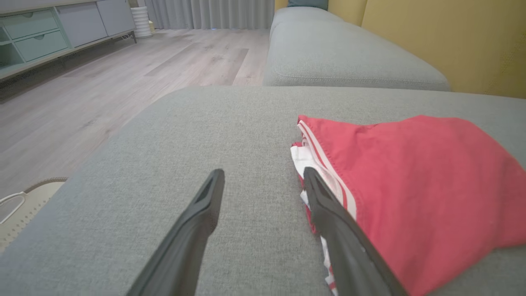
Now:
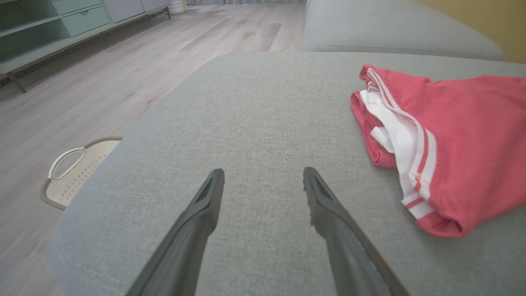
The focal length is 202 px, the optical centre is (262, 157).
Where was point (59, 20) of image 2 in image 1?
[10, 45]
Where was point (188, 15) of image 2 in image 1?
[155, 38]
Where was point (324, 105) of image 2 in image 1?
[272, 154]
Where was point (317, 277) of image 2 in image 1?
out of view
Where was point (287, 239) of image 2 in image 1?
out of view
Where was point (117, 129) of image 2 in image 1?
[69, 164]
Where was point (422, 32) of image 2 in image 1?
[372, 63]
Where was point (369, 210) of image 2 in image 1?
[313, 287]
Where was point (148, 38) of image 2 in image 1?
[111, 62]
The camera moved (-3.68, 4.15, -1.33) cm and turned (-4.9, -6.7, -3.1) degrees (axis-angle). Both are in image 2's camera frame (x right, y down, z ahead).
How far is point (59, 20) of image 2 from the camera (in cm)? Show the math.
In image 1: (10, 45)
Lens distortion: too large to triangulate
Estimated depth ~ 137.4 cm
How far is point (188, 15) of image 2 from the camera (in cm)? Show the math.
In image 1: (155, 38)
Lens distortion: small
Corrected for the turn = (155, 38) rotated by (4.9, 6.7, 3.1) degrees = (186, 15)
Shift in x = 186 - 188 = -2 px, too small to triangulate
Estimated depth ~ 269.1 cm
